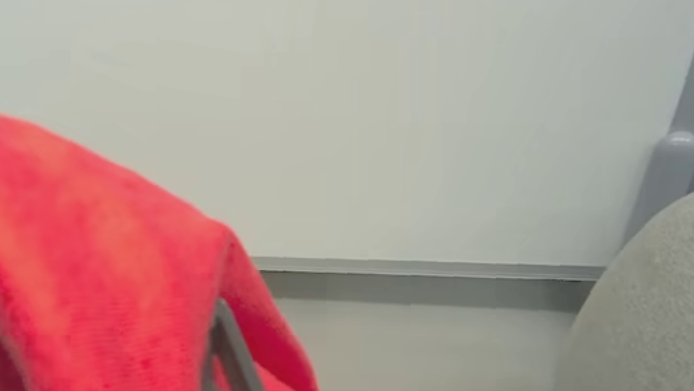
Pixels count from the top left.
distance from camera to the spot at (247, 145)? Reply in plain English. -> I'd say 70.7 cm.
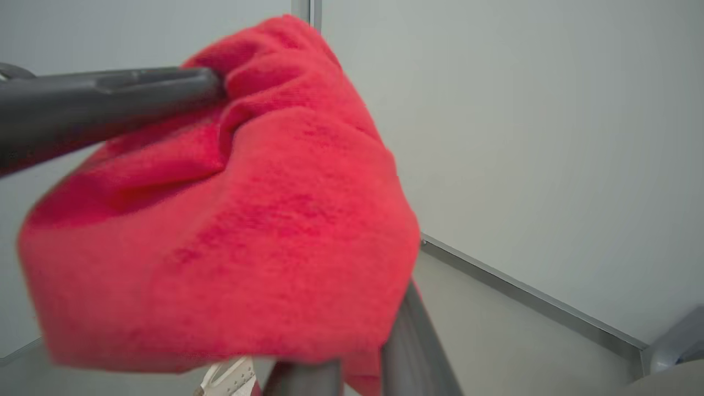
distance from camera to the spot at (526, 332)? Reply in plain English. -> I'd say 62.1 cm.
